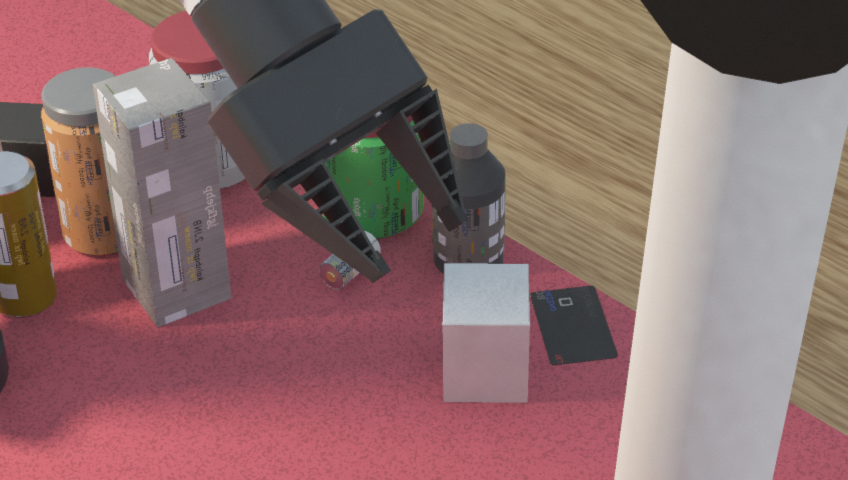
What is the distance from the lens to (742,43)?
73.7 centimetres

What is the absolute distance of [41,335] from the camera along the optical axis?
1.519 meters

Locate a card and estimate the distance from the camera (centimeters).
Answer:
[573,325], 151.8 centimeters

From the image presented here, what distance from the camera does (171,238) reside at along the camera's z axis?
147.8 cm

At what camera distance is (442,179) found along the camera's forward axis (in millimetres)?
1124

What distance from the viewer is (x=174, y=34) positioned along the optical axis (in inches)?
62.85

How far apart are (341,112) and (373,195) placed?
474 mm

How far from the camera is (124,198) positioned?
1.475 meters

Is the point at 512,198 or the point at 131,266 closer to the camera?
the point at 131,266

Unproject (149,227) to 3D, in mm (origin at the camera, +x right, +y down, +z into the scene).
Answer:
(-210, -10, 1460)

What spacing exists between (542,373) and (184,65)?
39.1 cm

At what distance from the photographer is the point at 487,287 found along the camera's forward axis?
1.434 metres

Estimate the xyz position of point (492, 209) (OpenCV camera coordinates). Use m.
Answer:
(0.055, -0.024, 1.522)

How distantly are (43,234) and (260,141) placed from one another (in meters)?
0.478

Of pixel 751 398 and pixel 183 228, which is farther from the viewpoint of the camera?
pixel 183 228

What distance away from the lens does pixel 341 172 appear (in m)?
1.559

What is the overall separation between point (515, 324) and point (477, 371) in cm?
5.5

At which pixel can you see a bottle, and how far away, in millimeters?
(478, 202), 1510 millimeters

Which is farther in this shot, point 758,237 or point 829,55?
point 758,237
